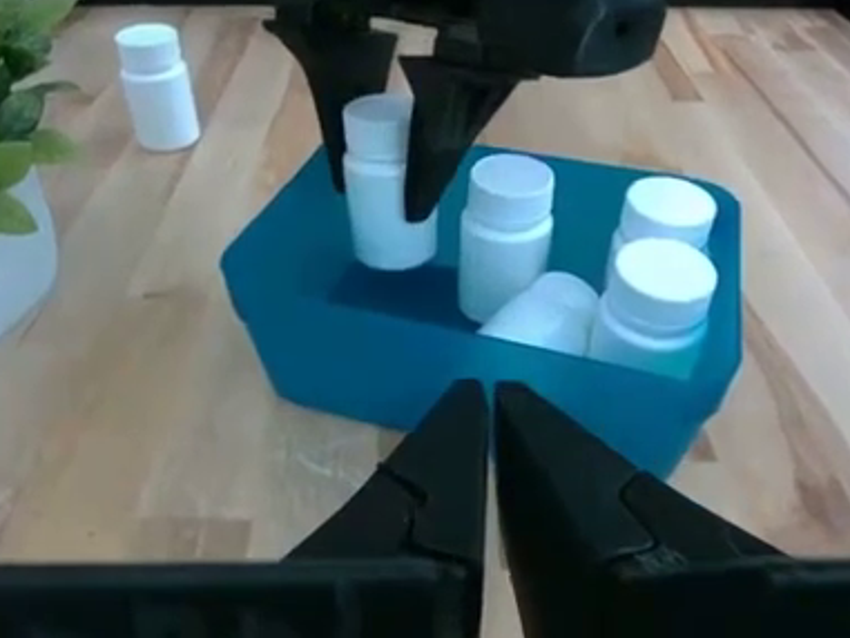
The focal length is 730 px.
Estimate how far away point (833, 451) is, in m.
0.286
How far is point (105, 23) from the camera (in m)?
0.641
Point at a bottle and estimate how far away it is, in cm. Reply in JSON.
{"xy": [507, 221], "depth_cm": 27.5}
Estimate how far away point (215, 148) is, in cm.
46.9
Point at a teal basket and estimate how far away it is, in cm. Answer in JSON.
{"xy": [366, 342], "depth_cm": 24.7}
